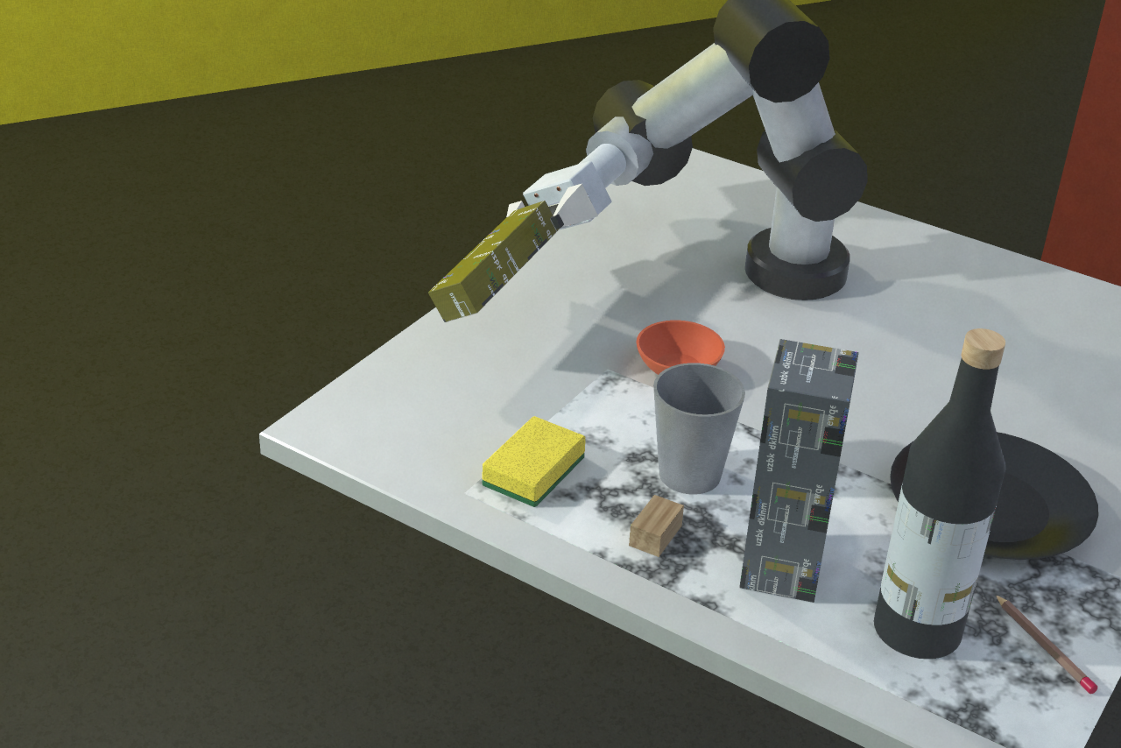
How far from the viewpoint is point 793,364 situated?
1.29 metres

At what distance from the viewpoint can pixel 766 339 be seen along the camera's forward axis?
1.72m

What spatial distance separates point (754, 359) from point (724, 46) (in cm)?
33.3

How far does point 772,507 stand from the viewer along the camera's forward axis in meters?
1.33

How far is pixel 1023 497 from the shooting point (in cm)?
150.6

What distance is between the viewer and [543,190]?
5.648ft

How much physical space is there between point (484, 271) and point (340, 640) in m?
1.13

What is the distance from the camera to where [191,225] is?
361.3 cm

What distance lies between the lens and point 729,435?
57.64 inches

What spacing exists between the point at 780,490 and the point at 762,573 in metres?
0.10

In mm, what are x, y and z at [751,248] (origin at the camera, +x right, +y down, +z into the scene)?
(221, -145, 1813)

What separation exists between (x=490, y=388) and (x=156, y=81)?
2777 millimetres

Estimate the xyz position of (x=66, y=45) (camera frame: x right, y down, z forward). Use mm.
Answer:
(-1243, -828, 3950)

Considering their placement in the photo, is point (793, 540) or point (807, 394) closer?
point (807, 394)

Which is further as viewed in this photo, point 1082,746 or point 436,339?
point 436,339

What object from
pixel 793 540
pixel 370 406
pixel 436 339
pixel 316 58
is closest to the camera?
pixel 793 540

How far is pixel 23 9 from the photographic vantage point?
12.649 feet

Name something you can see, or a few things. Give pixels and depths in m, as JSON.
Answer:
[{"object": "bowl", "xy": [679, 344], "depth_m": 1.689}, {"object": "pencil", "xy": [1048, 645], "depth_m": 1.336}]
